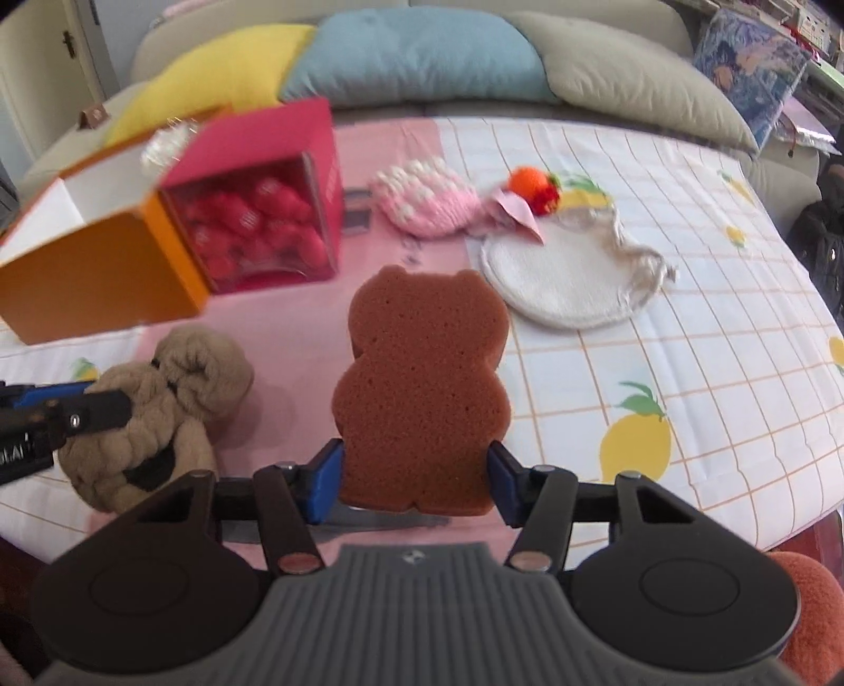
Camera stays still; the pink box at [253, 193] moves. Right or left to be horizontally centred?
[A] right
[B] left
[A]
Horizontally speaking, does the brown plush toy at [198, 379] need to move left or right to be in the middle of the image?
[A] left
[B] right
[B]
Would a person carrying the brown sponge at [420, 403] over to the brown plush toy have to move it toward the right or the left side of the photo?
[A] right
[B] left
[B]
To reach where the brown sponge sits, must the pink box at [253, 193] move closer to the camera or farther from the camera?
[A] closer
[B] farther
[A]
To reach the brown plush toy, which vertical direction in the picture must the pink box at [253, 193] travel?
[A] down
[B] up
[A]
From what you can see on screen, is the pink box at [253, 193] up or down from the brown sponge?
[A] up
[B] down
[A]
